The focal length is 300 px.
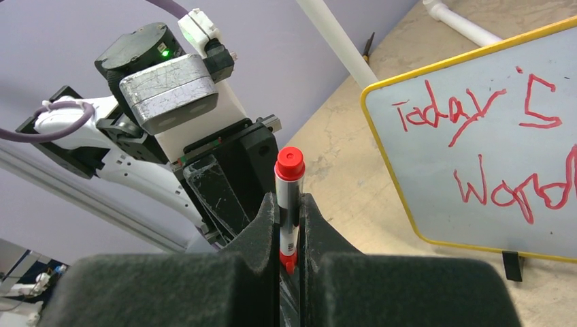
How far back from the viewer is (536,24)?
479 mm

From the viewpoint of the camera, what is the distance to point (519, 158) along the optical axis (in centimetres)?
24.4

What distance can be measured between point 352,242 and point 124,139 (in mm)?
349

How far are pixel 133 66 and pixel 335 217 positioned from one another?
0.408m

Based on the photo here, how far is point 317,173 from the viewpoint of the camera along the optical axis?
2.109 feet

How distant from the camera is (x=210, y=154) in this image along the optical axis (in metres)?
0.186

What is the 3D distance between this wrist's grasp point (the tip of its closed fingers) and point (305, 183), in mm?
501

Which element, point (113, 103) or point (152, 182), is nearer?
point (113, 103)

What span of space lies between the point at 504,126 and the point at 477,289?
0.259 meters

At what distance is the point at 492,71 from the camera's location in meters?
0.222

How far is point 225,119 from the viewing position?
0.648 feet

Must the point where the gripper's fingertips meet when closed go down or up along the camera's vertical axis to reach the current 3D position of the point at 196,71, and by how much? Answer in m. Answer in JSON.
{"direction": "up", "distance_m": 0.073}

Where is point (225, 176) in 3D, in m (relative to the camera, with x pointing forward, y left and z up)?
(0.185, 0.043, -0.006)

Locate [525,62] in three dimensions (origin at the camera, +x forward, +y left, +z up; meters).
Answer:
(0.206, -0.163, 0.074)

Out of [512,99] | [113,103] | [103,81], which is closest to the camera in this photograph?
[512,99]

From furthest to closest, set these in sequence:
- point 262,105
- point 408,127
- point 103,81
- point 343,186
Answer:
point 262,105
point 103,81
point 343,186
point 408,127

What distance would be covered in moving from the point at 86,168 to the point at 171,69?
0.417 m

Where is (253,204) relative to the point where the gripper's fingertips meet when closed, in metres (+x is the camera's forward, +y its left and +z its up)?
(0.055, 0.026, 0.001)

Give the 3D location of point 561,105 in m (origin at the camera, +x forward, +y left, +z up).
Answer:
(0.206, -0.189, 0.044)

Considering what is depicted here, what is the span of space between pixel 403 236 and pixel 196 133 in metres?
0.332

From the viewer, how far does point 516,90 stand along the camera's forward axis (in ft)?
0.716

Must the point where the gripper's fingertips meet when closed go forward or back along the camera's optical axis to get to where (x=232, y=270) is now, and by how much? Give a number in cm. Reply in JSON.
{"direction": "back", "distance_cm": 10.7}

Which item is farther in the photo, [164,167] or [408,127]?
[164,167]

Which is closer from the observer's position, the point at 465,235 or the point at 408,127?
the point at 408,127

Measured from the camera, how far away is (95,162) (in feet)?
1.516

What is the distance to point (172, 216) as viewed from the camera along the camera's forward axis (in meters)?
0.838

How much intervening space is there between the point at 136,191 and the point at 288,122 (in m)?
0.450
